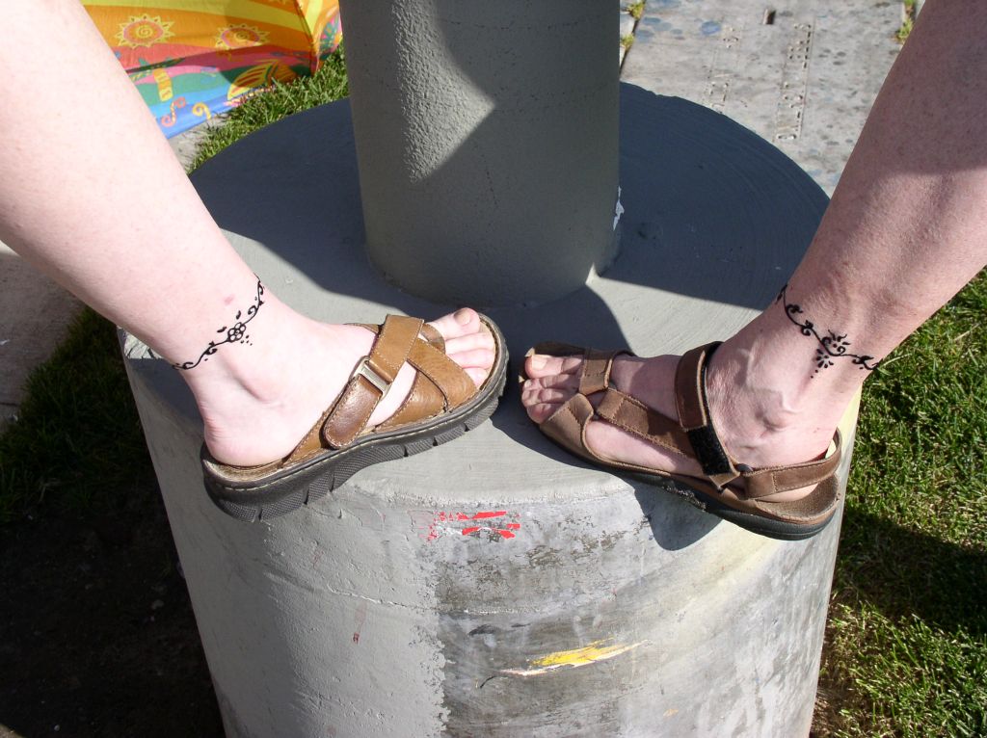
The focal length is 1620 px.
Length of the straight line joining the brown leather sandal at (x=695, y=443) and the sandal strap at (x=701, y=416) (inches)? Reply in plain English.
Answer: I get 0.8 in.
The brown leather sandal at (x=695, y=443) — depth (inches)? Reply in plain English.
Answer: 47.2 in or so.
depth from camera for the sandal strap at (x=701, y=416)
[inches] Reply in plain English.
Answer: Approximately 47.0 in.
Need depth of the point at (x=347, y=395) from the camera. [inches] Reply in plain English.
Answer: Maybe 47.8 in.
